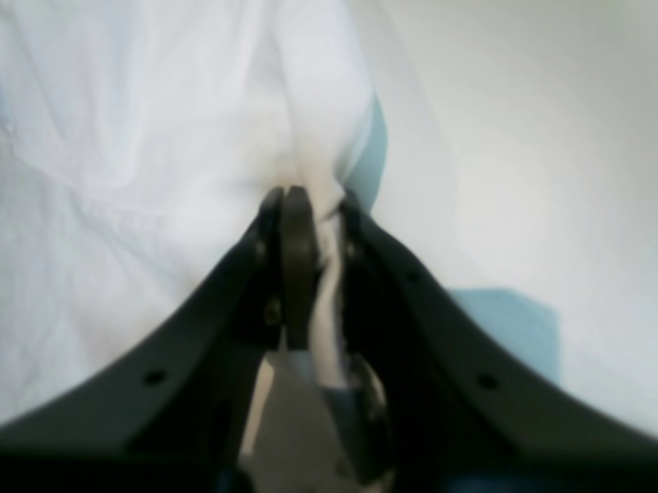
1. Report the depth value at the surface at (92, 107). Tell me briefly.
Maybe 14.5cm.
2. Could you estimate how far the surface at (129, 390) is from the camera? Answer in a sentence.
The surface at (129, 390) sits about 5.2cm away.
3. So is the surface at (436, 21) further from the camera than 6cm, would you say? Yes or no?
Yes.
4. Is the surface at (25, 60) at a shallower depth than the surface at (492, 381)? Yes or no?
No.
